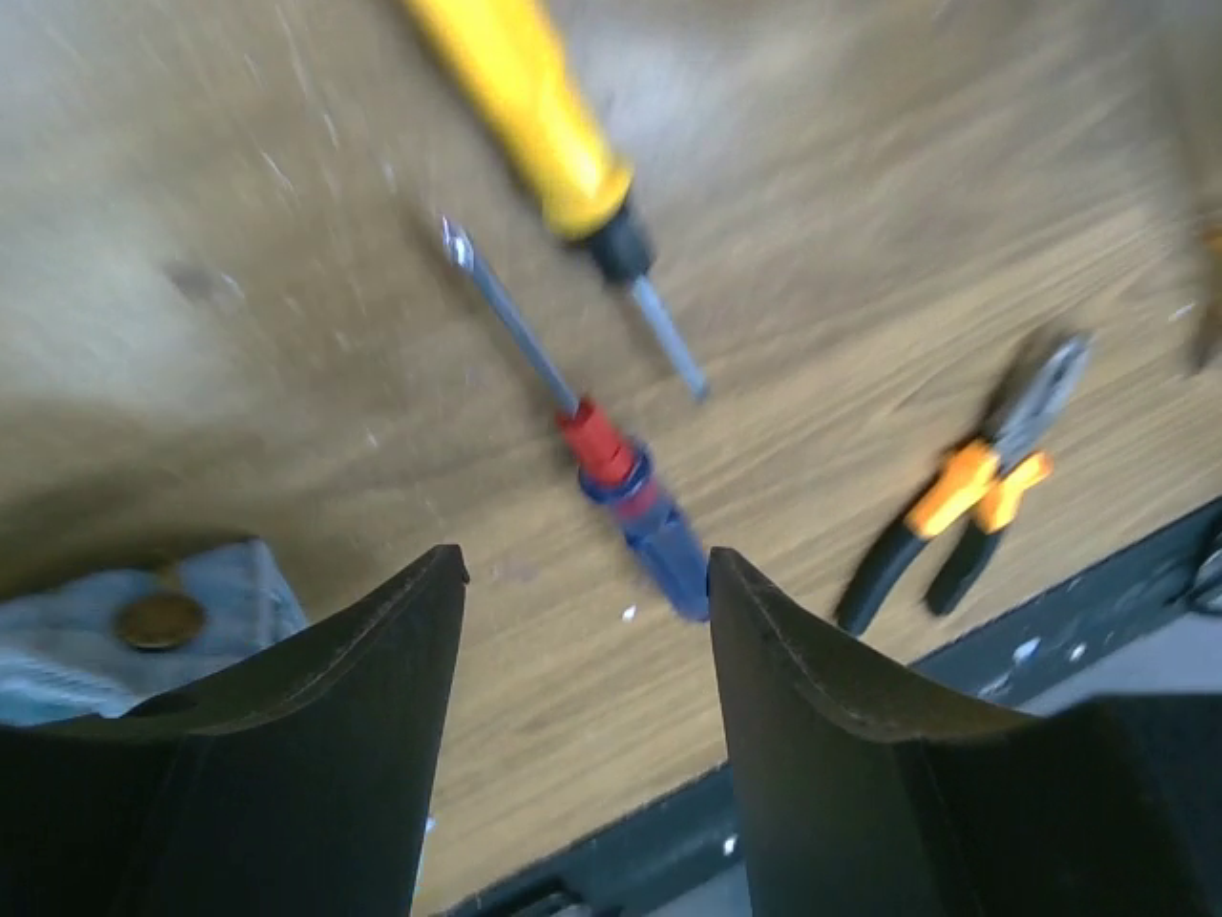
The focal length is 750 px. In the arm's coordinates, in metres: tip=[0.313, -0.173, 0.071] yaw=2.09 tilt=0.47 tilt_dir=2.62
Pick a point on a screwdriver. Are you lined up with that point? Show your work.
Screwdriver: at (499, 46)
Where the gripper would land: (508, 428)
Offset right in the picture ≈ 0.001 m
Offset up in the picture ≈ 0.087 m
Picture right, in the arm's axes = (cos(yaw), sin(yaw)) = (cos(2.09), sin(2.09)) = (-0.496, 0.868)
Picture up, in the arm's axes = (-sin(yaw), cos(yaw)) = (-0.868, -0.496)
Move = offset right × picture right + offset up × picture up = 0.001 × (-0.496, 0.868) + 0.087 × (-0.868, -0.496) = (-0.076, -0.042) m
Target = tip + move = (0.313, -0.173) + (-0.076, -0.042) = (0.237, -0.215) m
Distance to move = √((-0.076)² + (-0.042)²) = 0.087 m
Lined up (within 0.02 m)? 0.087 ≥ 0.02, so no
